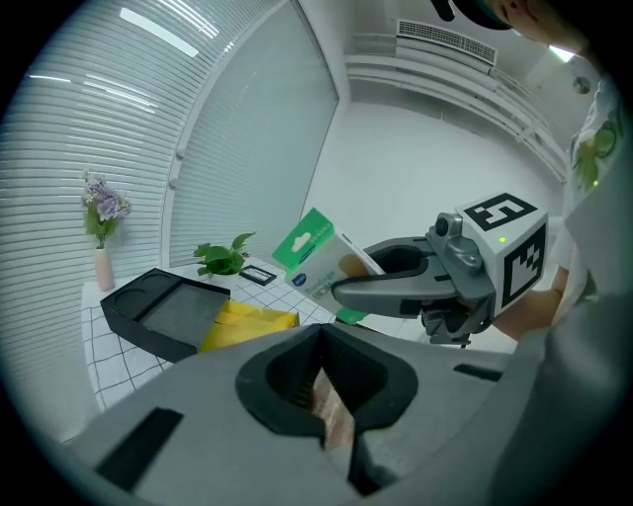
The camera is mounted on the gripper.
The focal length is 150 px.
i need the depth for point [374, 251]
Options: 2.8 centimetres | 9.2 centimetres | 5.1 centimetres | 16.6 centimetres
16.6 centimetres
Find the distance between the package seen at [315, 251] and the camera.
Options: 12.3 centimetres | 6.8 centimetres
12.3 centimetres
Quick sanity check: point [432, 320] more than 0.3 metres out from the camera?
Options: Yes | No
No
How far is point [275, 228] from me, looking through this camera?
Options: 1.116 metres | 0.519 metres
1.116 metres
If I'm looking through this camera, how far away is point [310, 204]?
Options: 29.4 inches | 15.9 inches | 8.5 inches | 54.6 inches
54.6 inches
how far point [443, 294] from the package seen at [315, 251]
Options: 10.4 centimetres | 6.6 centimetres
10.4 centimetres
